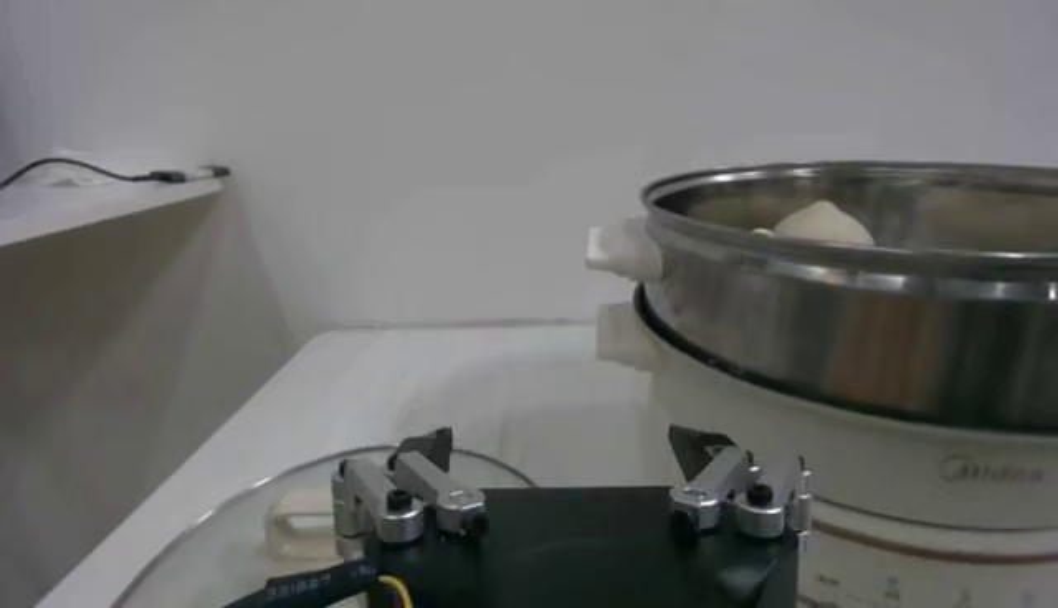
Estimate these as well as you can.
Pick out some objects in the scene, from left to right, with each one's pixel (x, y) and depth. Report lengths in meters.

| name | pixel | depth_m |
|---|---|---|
| white shelf | [28, 212] | 0.462 |
| white electric cooker | [804, 349] | 0.237 |
| stainless steel steamer pot | [951, 319] | 0.205 |

